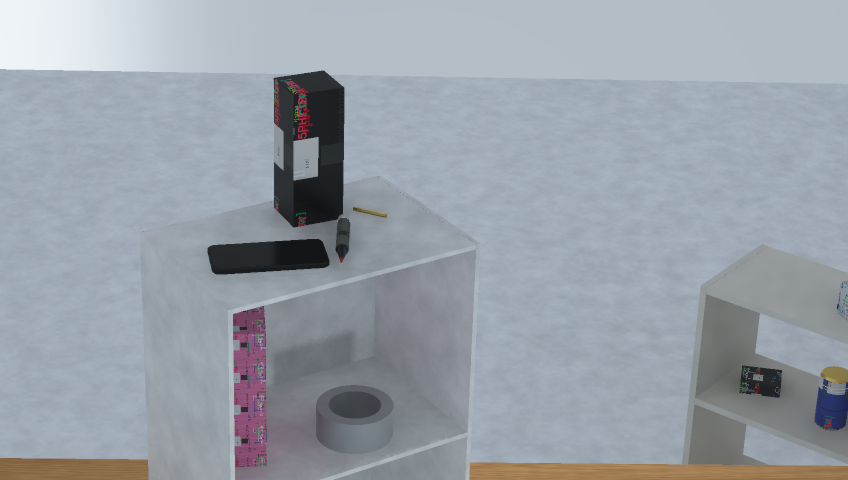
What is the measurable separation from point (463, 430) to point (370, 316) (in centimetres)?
26.1

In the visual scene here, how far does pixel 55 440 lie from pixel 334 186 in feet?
8.165

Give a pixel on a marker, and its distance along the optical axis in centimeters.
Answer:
(343, 236), 270.0 centimeters

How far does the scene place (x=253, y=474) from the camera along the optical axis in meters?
2.747

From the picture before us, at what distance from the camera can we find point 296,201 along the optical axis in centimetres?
274.4

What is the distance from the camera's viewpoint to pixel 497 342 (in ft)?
18.278

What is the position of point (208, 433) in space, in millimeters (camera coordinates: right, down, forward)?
(-292, 263, 2679)

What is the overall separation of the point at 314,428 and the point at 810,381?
69.95 inches

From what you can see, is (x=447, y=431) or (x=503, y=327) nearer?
(x=447, y=431)

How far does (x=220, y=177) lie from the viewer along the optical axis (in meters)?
6.517

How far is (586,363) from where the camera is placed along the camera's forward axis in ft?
17.977

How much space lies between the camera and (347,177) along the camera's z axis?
654.8 cm

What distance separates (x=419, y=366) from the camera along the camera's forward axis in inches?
115.81

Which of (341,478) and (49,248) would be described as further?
(49,248)

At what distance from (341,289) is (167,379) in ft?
1.102

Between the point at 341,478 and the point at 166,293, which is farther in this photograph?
the point at 341,478

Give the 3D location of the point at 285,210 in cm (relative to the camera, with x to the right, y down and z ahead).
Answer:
(-19.5, -4.1, 277.6)

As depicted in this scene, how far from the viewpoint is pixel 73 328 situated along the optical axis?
5.568 meters
